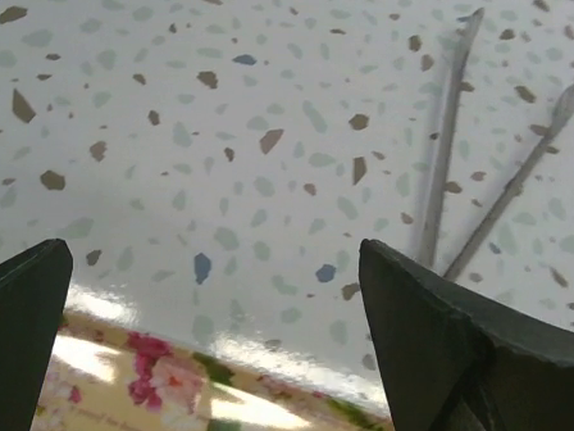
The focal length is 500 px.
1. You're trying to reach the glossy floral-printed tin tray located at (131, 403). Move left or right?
left
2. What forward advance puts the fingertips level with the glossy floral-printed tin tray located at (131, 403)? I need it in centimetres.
1.5
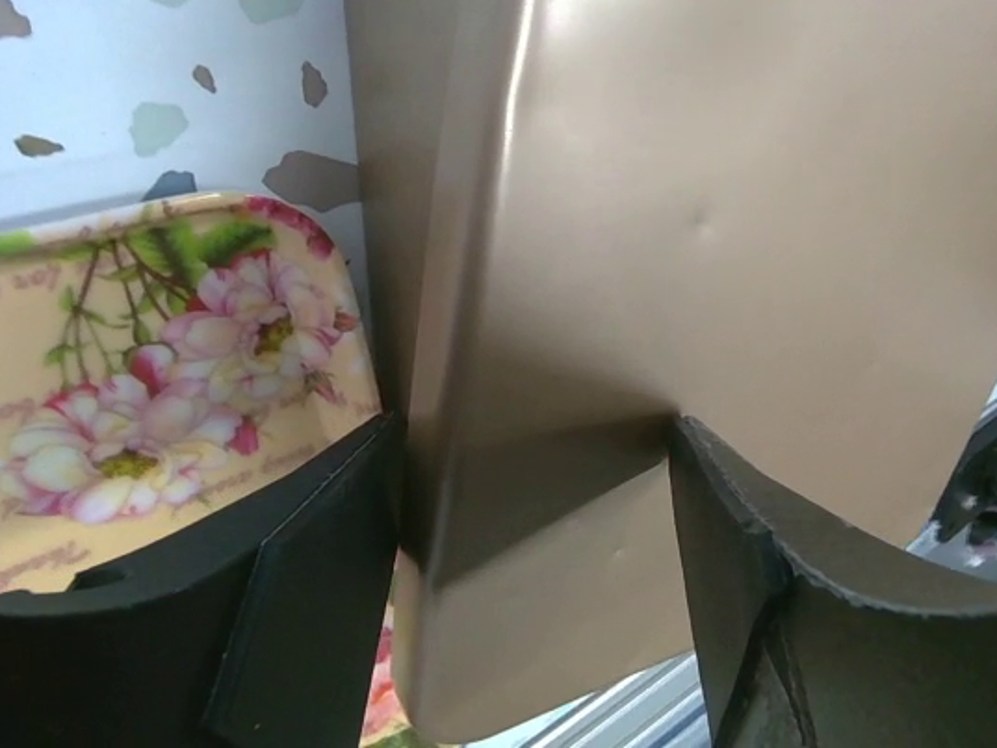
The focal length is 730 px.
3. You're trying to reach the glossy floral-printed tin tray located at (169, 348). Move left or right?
left
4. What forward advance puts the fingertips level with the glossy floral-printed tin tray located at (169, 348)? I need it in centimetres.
1.0
